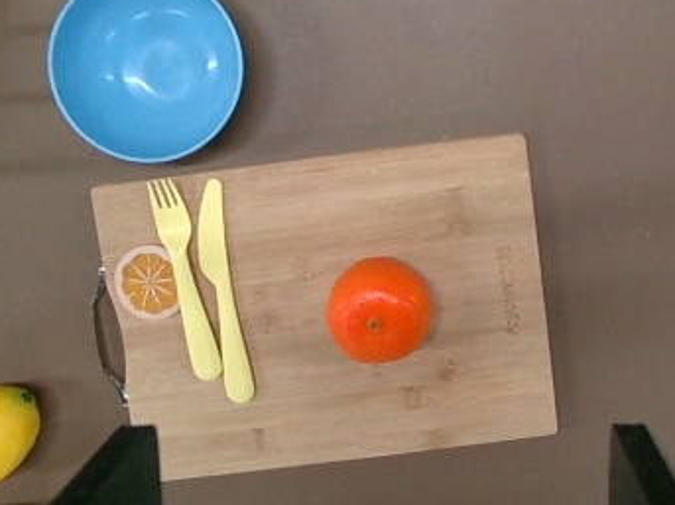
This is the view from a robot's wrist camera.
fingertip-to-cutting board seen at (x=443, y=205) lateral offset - 16 millimetres right.
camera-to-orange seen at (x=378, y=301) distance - 524 millimetres.
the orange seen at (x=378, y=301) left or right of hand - Left.
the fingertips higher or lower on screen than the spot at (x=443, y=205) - Lower.
